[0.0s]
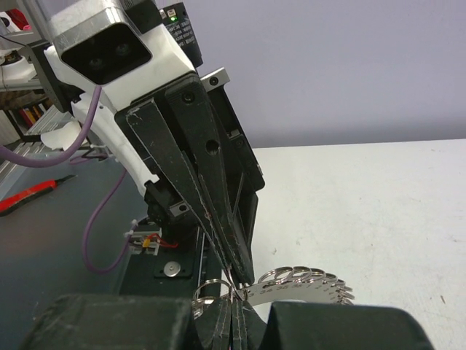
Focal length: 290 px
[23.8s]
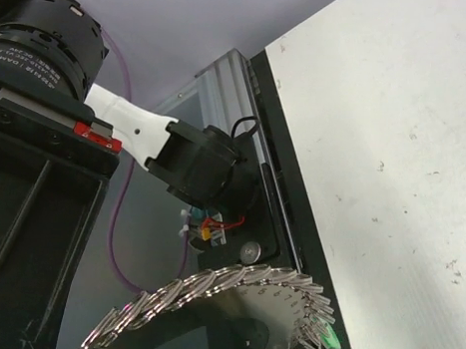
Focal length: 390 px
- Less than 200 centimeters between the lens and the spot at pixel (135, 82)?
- yes
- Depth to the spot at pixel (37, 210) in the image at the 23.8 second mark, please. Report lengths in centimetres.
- 13.9 centimeters
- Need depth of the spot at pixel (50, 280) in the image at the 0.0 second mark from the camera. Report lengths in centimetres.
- 50.6 centimeters
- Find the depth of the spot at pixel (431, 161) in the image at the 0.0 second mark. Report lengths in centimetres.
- 63.1 centimeters
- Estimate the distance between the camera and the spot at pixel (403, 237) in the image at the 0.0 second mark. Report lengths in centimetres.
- 50.3 centimeters
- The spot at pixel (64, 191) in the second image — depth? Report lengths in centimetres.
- 14.7 centimeters
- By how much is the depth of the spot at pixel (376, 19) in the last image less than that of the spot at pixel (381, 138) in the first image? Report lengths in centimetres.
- 25.3 centimeters
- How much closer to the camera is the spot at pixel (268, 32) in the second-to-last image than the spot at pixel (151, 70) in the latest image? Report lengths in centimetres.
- 11.2 centimeters
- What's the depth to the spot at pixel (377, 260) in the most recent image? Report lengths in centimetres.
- 37.5 centimeters
